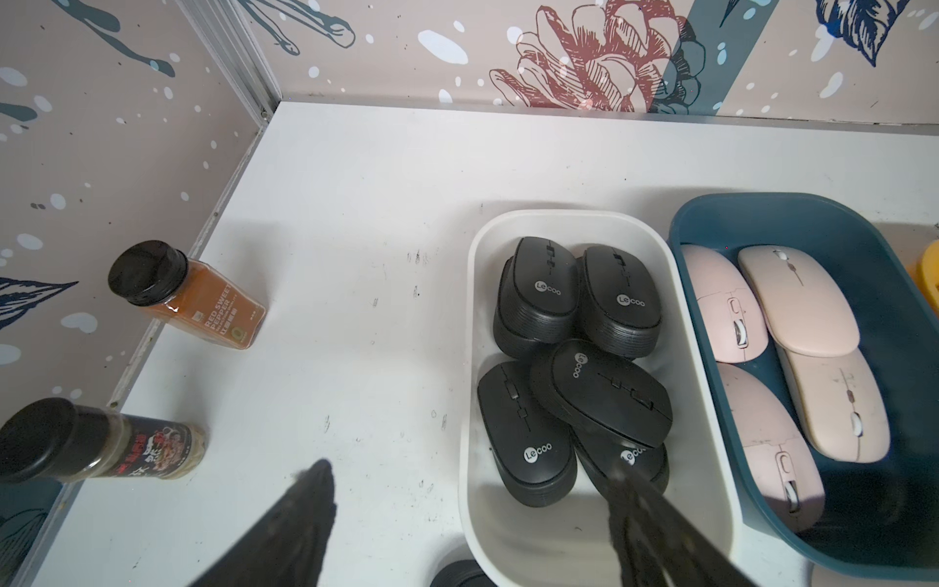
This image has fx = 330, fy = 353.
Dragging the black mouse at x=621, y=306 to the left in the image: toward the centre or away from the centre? toward the centre
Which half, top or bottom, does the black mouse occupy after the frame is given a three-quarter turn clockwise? top
